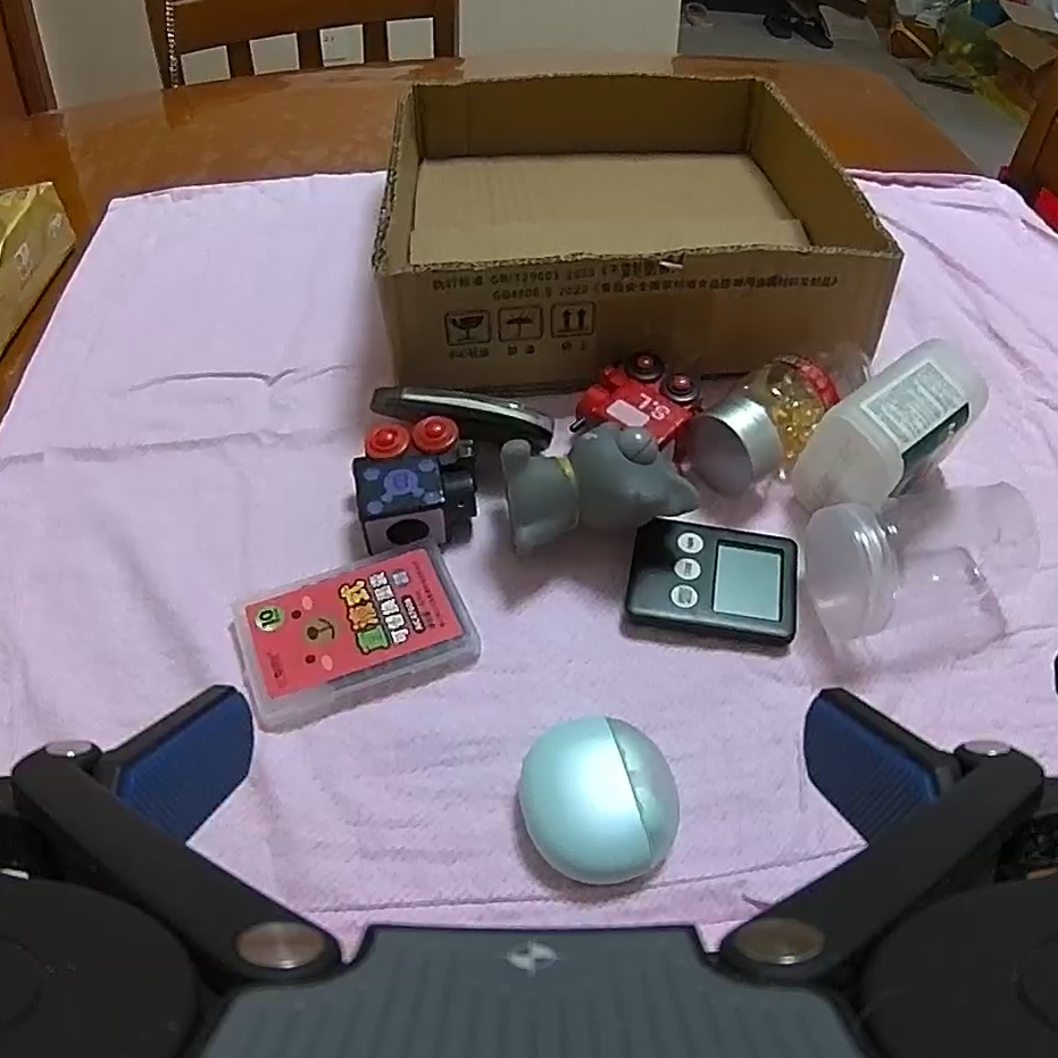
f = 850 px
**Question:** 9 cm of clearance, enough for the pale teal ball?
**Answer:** Yep.

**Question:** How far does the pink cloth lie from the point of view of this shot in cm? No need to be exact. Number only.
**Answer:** 38

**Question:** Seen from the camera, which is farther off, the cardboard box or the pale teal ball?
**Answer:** cardboard box

